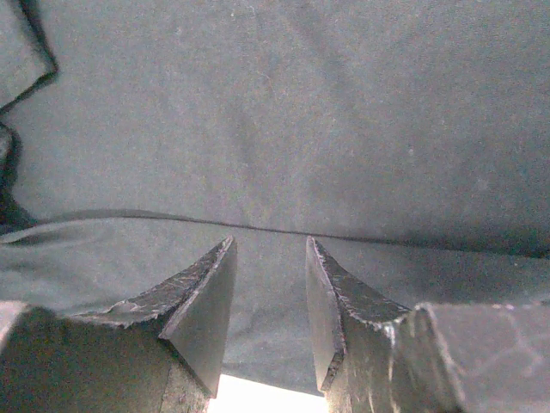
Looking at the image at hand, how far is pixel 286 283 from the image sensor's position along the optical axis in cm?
22.3

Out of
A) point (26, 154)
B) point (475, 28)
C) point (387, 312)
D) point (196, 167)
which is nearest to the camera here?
point (387, 312)

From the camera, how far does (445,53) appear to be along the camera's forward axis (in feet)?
0.553

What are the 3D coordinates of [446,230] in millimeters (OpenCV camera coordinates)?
(92, 14, 188)

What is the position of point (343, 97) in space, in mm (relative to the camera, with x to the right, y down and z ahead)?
(34, -59, 187)

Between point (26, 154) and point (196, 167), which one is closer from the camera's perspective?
point (196, 167)

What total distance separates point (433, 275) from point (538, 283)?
53mm

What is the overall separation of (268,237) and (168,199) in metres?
0.075

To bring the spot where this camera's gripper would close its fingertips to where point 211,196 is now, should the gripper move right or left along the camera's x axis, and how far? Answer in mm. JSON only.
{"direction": "left", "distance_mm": 41}

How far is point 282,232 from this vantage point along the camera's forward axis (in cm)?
21.6

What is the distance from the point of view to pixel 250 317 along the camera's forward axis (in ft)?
0.779

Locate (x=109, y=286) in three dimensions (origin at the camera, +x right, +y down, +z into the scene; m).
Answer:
(-0.138, 0.066, 0.268)

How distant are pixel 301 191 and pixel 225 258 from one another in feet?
0.306

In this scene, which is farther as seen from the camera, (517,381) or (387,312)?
(387,312)

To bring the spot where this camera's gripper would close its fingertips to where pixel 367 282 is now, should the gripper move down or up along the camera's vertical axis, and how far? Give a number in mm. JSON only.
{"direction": "down", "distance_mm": 29}

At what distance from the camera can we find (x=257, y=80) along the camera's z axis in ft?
0.648

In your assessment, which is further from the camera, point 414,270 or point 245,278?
point 245,278

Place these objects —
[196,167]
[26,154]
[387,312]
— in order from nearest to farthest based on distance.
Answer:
[387,312] → [196,167] → [26,154]

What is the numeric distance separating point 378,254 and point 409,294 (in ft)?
0.102

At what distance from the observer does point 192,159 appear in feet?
0.725

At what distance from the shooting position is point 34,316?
0.035 meters

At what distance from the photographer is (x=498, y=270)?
185 mm

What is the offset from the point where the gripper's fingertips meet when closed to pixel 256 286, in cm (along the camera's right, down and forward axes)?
(-1.2, 3.7, 8.1)

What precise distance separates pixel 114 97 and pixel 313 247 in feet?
0.594

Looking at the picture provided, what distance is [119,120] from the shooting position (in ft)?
0.753

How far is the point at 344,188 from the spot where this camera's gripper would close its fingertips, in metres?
0.070

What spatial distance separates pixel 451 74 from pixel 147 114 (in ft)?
0.601
